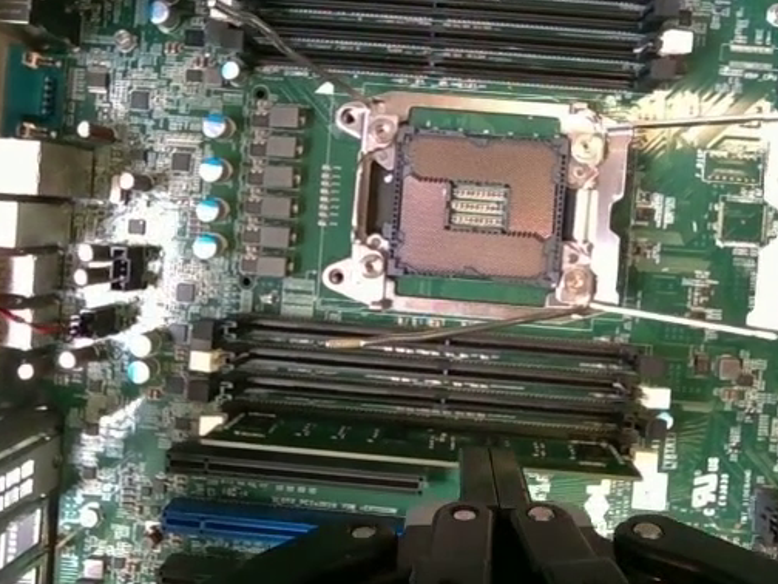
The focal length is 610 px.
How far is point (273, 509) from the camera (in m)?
0.216
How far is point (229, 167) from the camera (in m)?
0.214
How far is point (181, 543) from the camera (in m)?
0.218
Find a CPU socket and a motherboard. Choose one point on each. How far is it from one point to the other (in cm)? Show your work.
CPU socket: pixel (465, 206), depth: about 21.3 cm
Motherboard: pixel (608, 162), depth: about 20.3 cm
Difference in the image plane: about 5.0 cm
Depth difference = 21.3 - 20.3 = 1.0 cm
Straight-line distance = sqrt(difference in the image plane^2 + depth difference^2) = sqrt(5.0^2 + 1.0^2) = 5.1 cm
